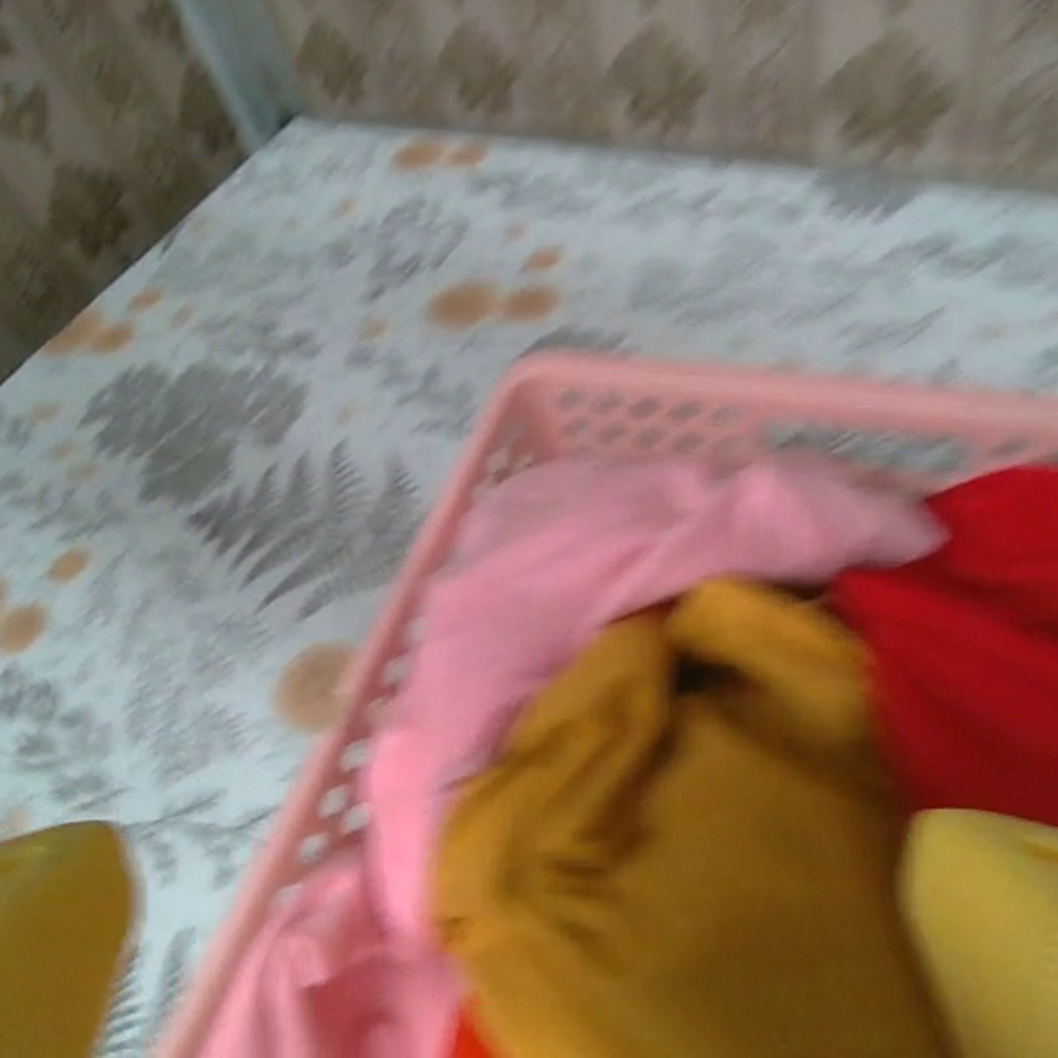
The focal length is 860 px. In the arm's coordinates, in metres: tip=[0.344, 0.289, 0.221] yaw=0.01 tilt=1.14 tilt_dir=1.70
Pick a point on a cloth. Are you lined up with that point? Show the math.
Cloth: at (664, 887)
Where the gripper would land if lowered straight down: (632, 1005)
Error right in the picture ≈ 0.008 m
Error up in the picture ≈ 0.021 m
Picture right, in the arm's axes = (cos(yaw), sin(yaw)) = (cos(0.01), sin(0.01)) = (1.000, 0.010)
Picture up, in the arm's axes = (-sin(yaw), cos(yaw)) = (-0.010, 1.000)
Move = error right × picture right + error up × picture up = 0.008 × (1.000, 0.010) + 0.021 × (-0.010, 1.000) = (0.008, 0.021) m
New position = tip + move = (0.344, 0.289) + (0.008, 0.021) = (0.352, 0.310) m
Length of the move = √(0.008² + 0.021²) = 0.022 m
Lined up (within 0.02 m)? 0.022 ≥ 0.02, so no
